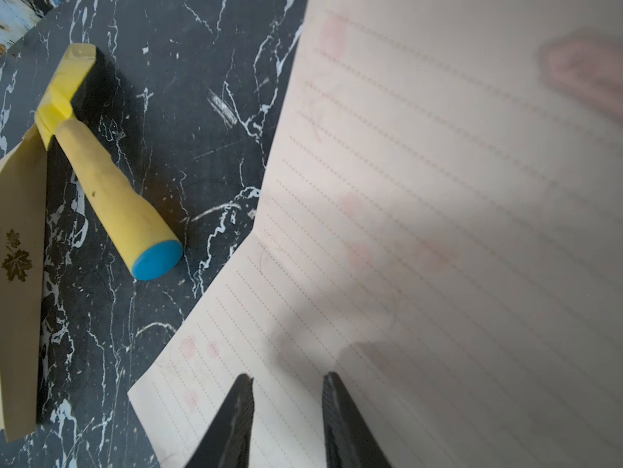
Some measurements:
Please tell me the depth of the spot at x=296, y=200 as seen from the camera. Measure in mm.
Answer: 107 mm.
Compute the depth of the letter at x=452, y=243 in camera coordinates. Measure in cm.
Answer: 8.6 cm.
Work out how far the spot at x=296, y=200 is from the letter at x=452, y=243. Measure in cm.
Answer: 5.7 cm.
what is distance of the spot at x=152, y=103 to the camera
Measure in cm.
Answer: 14.7 cm.
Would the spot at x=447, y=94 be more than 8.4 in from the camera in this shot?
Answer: No.
